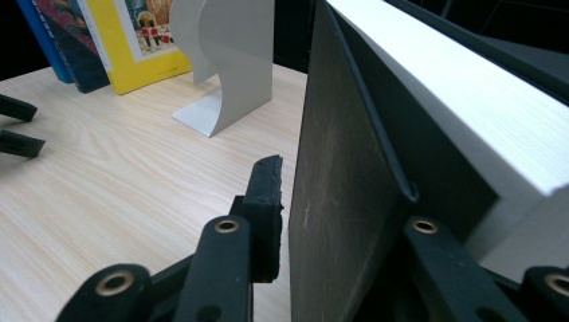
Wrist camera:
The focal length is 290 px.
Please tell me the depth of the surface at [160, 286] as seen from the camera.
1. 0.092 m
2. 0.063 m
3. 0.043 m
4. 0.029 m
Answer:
2
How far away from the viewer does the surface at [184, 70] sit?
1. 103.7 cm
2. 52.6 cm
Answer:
2
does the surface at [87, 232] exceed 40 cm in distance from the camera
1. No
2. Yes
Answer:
1
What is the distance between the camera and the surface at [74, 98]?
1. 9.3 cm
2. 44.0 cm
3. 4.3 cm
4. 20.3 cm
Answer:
2
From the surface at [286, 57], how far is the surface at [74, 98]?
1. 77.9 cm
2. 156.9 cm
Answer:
2
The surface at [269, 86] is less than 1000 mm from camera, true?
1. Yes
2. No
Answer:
1
